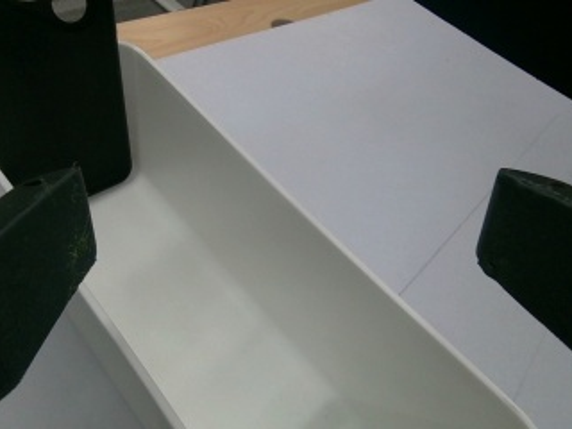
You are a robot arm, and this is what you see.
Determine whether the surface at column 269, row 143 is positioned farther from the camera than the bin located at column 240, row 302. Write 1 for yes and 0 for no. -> 1
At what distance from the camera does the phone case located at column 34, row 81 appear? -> about 18.4 centimetres
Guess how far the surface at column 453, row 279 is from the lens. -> about 30.2 centimetres
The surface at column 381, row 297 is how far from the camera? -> about 16.1 centimetres
